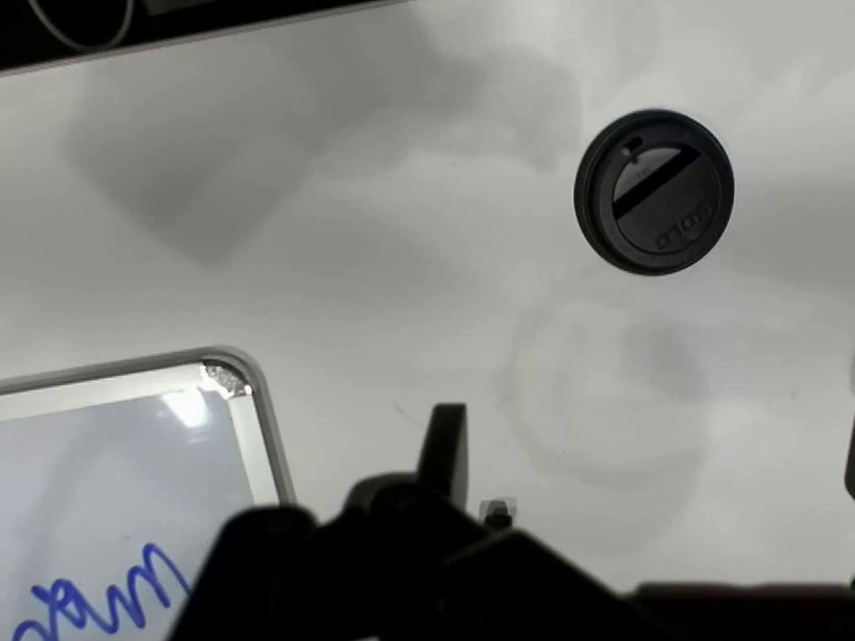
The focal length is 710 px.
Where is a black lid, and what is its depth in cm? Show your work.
Location: (653, 189)
Opposite edges: (654, 110), (654, 274)
Size in the image = 274 - 110 = 164 px
True size ≈ 7.6 cm
Distance from the camera = focal length * true size / size in the image = 710 * 7.6 / 164 = 32.9 cm
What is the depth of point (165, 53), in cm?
30.1
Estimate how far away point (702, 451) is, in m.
0.397
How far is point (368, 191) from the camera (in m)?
0.330
